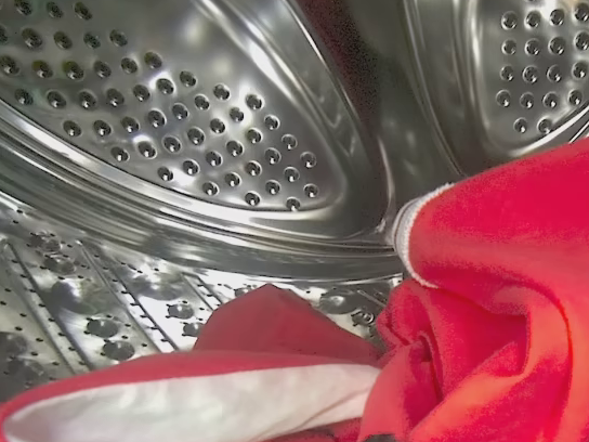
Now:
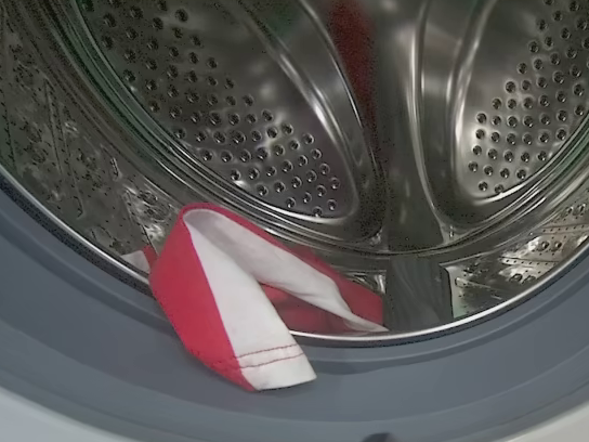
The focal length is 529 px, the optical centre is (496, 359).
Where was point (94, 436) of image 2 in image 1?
out of view
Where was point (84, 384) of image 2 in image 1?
out of view
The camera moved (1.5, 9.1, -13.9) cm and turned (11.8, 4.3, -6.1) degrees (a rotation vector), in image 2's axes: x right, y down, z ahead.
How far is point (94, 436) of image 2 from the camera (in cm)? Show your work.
Match in image 1: out of view, so can't triangulate
Estimated depth ≈ 20.3 cm
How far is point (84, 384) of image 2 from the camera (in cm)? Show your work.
Match in image 1: out of view, so can't triangulate
Estimated depth ≈ 18.6 cm
